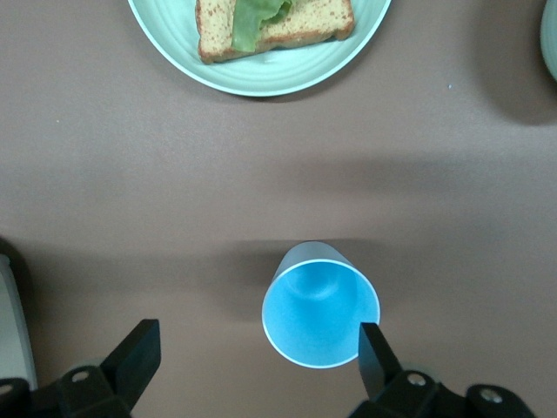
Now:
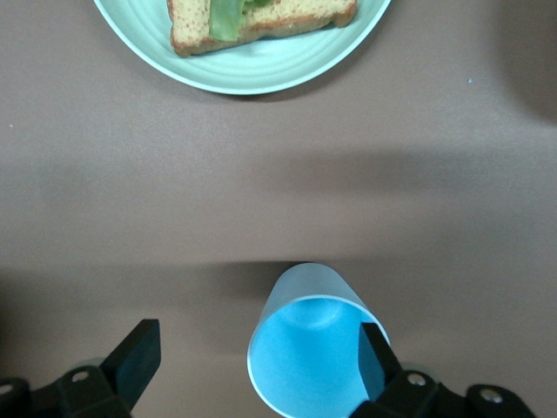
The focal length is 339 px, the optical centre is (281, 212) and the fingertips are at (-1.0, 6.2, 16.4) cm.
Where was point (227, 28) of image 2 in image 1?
[247, 41]
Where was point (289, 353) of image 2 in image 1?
[295, 316]
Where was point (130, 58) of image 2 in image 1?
[161, 64]
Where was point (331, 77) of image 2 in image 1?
[332, 82]
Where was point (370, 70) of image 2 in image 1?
[365, 76]
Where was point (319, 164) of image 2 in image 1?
[321, 156]
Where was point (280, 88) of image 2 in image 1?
[289, 91]
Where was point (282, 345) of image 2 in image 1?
[288, 310]
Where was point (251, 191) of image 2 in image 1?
[263, 179]
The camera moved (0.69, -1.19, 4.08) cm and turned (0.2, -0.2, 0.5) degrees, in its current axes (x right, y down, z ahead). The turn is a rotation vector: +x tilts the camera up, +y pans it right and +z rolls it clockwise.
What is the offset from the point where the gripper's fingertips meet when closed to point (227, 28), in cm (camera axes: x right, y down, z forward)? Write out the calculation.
In image 1: (247, 41)
Lens distortion: small
With the camera's turn undone = (247, 41) rotated by (-0.2, 0.2, -0.5) degrees = (247, 43)
Shift in x = 247 - 227 = 20 px
Pixels from centre = 247 - 281 = -34 px
Depth = (focal length * move right - pixels from centre * move ahead) / shift = (339 * 0.69 - (-34) * 4.08) / 20 = (233.91 - (-138.72)) / 20 = 372.63 / 20 = 18.6 cm
Right of the camera = (x - centre x) * depth / focal length = (227 - 281) * 18.6 / 339 = -3.0 cm
Down from the camera = (y - centre y) * depth / focal length = (28 - 212) * 18.6 / 339 = -10.1 cm
From the fingertips = (right, down, depth) - fingertips = (-3.0, -10.1, 18.6) - (-1.0, 6.2, 16.4) = (-2.0, -16.3, 2.2) cm
Would the fingertips close on that exact spot? no
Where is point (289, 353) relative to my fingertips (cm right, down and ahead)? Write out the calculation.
In image 1: (295, 316)
Lens distortion: small
With the camera's turn undone = (295, 316) rotated by (-0.2, 0.2, -0.5) degrees = (297, 317)
Shift in y = 317 - 353 = -36 px
Pixels from centre = 317 - 212 = 105 px
Depth = (focal length * move down - pixels from centre * move ahead) / shift = (339 * (-1.19) - 105 * 4.08) / (-36) = (-403.41 - 428.4) / (-36) = -831.81 / (-36) = 23.1 cm
Right of the camera = (x - centre x) * depth / focal length = (289 - 281) * 23.1 / 339 = 0.5 cm
Down from the camera = (y - centre y) * depth / focal length = (353 - 212) * 23.1 / 339 = 9.6 cm
From the fingertips = (right, down, depth) - fingertips = (0.5, 9.6, 23.1) - (-1.0, 6.2, 16.4) = (1.5, 3.4, 6.7) cm
Would the fingertips close on that exact spot? no
